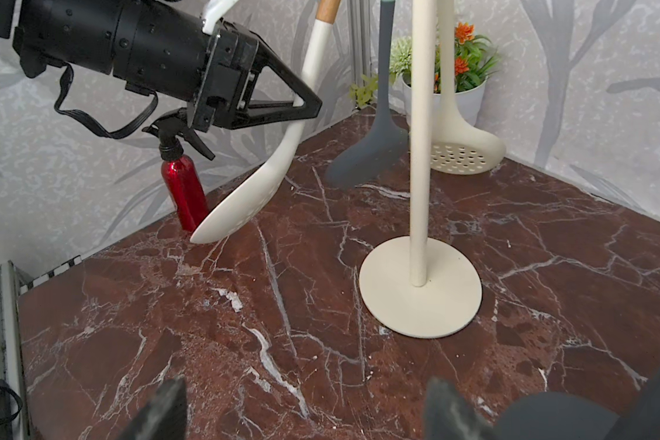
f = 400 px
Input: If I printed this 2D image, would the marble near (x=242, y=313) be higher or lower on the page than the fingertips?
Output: higher
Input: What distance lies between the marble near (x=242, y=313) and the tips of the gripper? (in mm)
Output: 407 millimetres
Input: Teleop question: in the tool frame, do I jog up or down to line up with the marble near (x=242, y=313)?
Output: down
